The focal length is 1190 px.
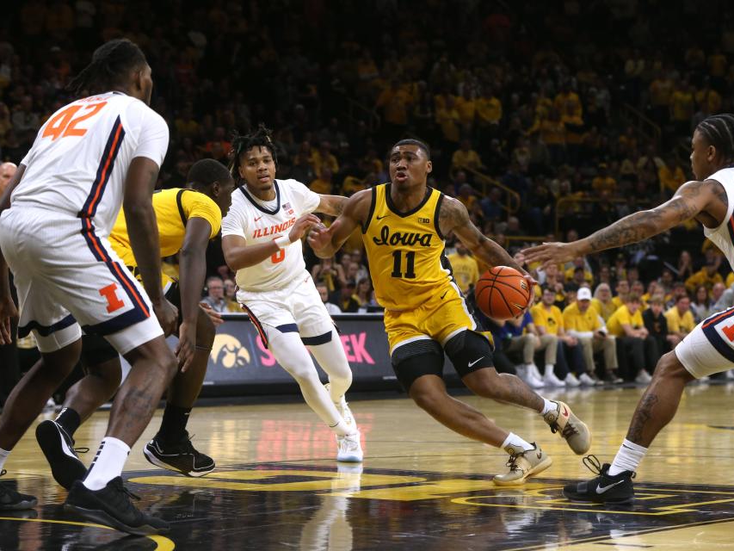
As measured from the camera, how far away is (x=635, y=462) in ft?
19.9

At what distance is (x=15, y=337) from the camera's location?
1149 cm

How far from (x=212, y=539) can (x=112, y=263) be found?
1213mm

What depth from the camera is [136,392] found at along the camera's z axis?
4950 millimetres

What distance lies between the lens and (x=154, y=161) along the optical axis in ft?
16.6

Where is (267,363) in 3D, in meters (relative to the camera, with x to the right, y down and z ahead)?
(-1.22, 1.08, 14.62)

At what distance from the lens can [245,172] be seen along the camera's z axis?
8.38 m

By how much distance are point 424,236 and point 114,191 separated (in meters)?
2.59

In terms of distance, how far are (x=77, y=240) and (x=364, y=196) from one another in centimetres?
270

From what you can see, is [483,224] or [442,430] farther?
[483,224]

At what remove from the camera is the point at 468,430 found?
6.94 m

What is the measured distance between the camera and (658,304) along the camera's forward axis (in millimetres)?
20038

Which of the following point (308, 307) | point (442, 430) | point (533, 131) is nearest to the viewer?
point (308, 307)

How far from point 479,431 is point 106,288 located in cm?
278

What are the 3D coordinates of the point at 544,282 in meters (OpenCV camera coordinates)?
(2.79, 0.12, 18.83)

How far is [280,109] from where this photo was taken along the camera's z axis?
21754 mm

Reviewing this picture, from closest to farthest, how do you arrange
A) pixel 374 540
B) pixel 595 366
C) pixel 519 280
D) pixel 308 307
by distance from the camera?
pixel 374 540, pixel 519 280, pixel 308 307, pixel 595 366

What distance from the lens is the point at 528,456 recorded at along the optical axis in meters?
6.86

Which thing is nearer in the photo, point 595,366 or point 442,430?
point 442,430

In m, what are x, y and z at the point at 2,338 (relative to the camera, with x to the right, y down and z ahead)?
(-1.81, 0.31, 5.91)

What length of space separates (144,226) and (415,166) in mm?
2637

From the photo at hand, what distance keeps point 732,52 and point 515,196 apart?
30.9 ft

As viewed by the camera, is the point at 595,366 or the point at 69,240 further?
the point at 595,366
